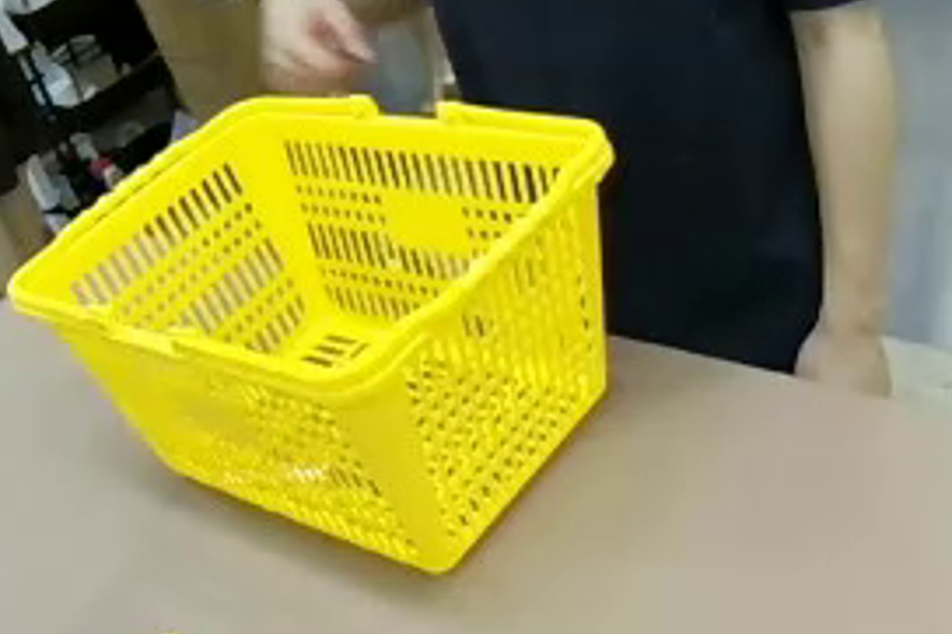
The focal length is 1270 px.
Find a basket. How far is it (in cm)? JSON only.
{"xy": [330, 302], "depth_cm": 99.7}
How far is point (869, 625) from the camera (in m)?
0.635
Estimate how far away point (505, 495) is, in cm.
77.4
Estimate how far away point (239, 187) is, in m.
0.945
